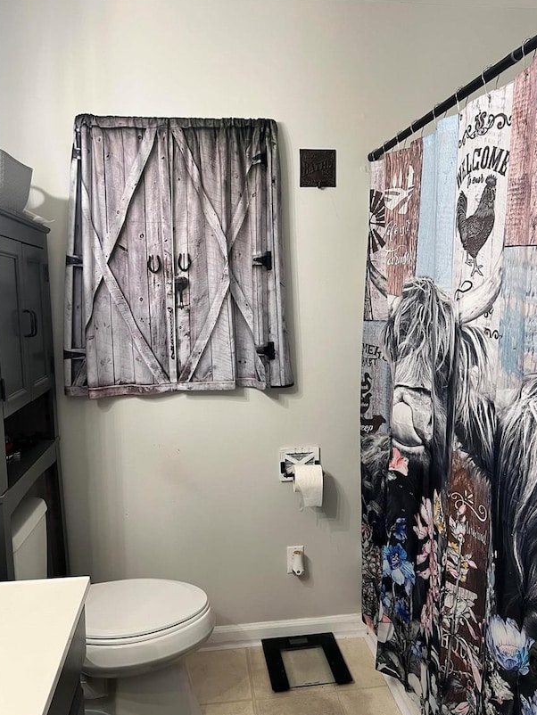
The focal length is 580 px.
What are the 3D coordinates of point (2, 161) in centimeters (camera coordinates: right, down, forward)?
(-74, -54, 160)

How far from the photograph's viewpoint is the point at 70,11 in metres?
2.02

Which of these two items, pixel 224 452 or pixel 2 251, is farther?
pixel 224 452

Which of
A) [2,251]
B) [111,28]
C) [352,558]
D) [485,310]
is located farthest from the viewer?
[352,558]

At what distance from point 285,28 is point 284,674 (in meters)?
2.39

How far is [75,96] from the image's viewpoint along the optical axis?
206 cm

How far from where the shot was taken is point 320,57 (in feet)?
7.07

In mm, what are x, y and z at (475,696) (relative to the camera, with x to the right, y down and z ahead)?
(501, 823, 1417)

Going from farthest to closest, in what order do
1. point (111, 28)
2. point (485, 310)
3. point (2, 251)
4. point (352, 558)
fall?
1. point (352, 558)
2. point (111, 28)
3. point (2, 251)
4. point (485, 310)

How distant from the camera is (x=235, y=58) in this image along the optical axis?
211 cm

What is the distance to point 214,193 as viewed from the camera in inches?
83.6

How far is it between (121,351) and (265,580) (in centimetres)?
110

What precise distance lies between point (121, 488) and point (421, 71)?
1979mm

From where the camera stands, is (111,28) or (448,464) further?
(111,28)

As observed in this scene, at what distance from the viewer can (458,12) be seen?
2.21 metres

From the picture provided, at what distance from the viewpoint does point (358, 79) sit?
2.18 meters

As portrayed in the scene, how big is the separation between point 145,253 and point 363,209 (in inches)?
33.7

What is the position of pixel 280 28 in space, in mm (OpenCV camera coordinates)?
(44, -1208, 2117)

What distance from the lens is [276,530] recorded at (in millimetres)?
2356

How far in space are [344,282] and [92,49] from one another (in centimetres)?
125

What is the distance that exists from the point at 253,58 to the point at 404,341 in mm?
1197

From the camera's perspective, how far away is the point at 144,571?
7.52 feet

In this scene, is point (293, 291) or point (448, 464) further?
point (293, 291)
